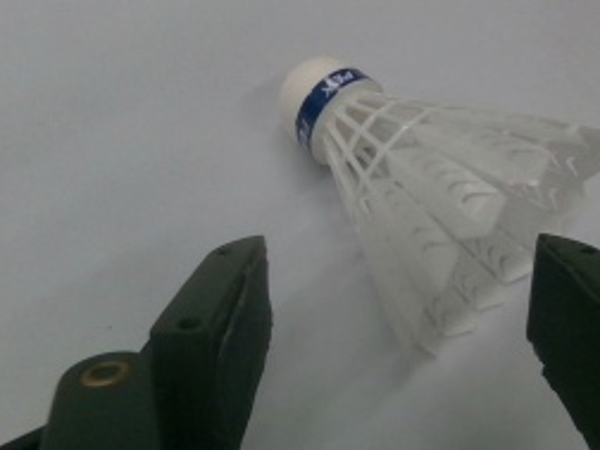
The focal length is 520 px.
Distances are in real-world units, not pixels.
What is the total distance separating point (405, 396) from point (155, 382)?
7.6cm

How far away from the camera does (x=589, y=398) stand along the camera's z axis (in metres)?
0.07

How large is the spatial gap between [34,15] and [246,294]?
0.13 meters

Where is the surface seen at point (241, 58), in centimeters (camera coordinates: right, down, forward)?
(-1.7, -5.1, 16.3)

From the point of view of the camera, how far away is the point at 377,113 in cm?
11.9

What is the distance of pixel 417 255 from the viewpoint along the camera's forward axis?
0.306 ft

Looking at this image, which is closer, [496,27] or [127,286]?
[127,286]

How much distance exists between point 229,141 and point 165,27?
4.5 cm

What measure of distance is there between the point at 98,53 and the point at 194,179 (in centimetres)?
5.0

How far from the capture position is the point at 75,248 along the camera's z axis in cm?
13.4

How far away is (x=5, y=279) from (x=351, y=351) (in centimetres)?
8.5

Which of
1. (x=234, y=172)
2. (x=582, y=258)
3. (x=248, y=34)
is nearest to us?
(x=582, y=258)

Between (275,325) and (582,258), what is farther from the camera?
(275,325)

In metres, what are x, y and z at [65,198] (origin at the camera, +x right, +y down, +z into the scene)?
(-0.060, -0.007, 0.140)

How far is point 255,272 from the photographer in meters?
0.09

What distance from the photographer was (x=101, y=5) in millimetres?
166

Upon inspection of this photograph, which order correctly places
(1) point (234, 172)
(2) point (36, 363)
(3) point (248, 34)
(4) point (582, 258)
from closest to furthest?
(4) point (582, 258) < (2) point (36, 363) < (1) point (234, 172) < (3) point (248, 34)

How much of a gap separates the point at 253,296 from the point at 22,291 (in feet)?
0.23

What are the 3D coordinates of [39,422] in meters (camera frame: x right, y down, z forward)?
(-0.057, 0.044, 0.118)

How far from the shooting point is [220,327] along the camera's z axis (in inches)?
2.82

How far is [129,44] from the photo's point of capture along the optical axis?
161 mm

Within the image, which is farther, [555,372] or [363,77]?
[363,77]

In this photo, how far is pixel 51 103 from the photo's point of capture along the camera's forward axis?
15.1cm
